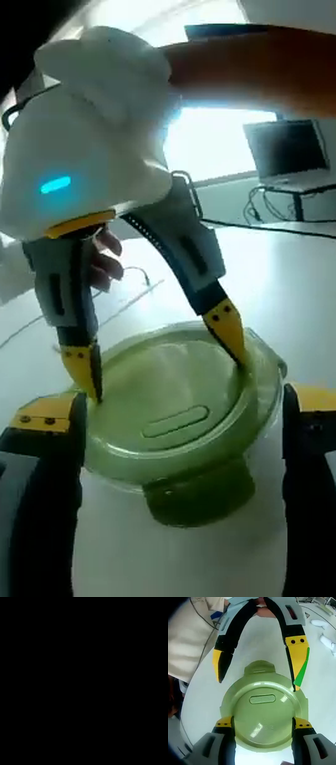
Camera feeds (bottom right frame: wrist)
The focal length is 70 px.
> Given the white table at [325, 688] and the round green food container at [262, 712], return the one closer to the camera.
The round green food container
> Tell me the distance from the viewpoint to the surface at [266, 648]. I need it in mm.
About 207mm
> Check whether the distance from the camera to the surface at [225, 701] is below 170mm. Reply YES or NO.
YES
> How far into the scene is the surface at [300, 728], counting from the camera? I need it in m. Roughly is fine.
About 0.06m
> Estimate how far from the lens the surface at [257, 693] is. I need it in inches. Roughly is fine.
About 5in
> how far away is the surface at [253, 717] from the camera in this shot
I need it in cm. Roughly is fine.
About 12cm
